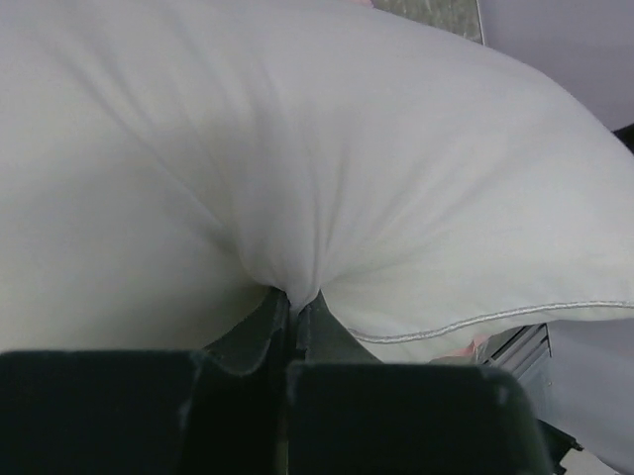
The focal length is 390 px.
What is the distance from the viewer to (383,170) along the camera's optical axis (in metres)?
0.160

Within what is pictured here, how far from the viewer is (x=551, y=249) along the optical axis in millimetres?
171

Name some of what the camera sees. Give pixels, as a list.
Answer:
- pillow (327,148)

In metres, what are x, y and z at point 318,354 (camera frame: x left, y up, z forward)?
(-0.001, -0.023, 0.078)

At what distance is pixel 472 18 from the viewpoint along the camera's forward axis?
1.818 feet

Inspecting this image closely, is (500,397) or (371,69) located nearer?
(500,397)

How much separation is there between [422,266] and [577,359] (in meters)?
0.707

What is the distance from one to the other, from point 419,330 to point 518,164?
3.44 inches

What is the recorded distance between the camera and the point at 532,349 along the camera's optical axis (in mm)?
686

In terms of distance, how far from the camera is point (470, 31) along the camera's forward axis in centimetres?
55.3

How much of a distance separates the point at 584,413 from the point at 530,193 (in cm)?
75.7

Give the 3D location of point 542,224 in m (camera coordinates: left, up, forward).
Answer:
(-0.101, 0.007, 0.172)

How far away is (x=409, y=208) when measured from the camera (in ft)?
0.532

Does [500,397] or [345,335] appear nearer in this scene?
[500,397]

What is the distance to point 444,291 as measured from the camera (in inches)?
6.50

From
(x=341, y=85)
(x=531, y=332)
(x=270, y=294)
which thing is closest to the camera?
(x=270, y=294)

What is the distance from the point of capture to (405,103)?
0.167m

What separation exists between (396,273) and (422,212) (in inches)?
1.11
